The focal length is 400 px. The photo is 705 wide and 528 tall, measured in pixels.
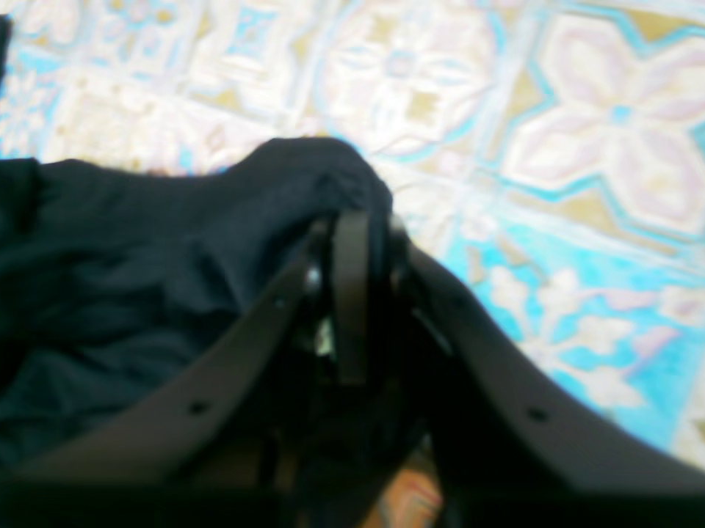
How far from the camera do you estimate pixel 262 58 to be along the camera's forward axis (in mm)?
205

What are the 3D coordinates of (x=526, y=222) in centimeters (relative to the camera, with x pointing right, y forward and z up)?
(6.5, 14.8, 1.6)

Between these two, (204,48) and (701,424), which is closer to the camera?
(701,424)

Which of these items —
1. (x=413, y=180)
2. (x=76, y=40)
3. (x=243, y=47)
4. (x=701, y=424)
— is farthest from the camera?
(x=76, y=40)

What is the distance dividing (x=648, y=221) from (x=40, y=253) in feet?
0.91

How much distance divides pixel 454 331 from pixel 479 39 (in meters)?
0.14

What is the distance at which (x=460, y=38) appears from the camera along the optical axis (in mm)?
166

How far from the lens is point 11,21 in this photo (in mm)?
299

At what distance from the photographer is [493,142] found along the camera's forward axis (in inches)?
6.14

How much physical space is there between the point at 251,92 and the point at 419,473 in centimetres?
18.8

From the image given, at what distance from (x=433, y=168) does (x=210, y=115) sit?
125 millimetres

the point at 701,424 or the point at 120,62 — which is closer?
the point at 701,424

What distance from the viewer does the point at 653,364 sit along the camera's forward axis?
5.03 inches

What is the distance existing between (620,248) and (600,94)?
58 mm

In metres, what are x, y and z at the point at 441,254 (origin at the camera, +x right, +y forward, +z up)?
(0.036, 0.159, 0.004)

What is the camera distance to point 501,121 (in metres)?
0.16

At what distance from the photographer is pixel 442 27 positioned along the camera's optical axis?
0.17m

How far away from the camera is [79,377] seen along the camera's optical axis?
0.667ft

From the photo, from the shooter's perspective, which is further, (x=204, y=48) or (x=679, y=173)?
(x=204, y=48)

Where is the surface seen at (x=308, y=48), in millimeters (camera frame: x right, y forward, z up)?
(-21, 195, 104)

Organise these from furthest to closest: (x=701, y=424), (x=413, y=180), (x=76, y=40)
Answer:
1. (x=76, y=40)
2. (x=413, y=180)
3. (x=701, y=424)

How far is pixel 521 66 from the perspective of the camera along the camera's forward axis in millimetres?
155

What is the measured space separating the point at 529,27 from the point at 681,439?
0.16 metres
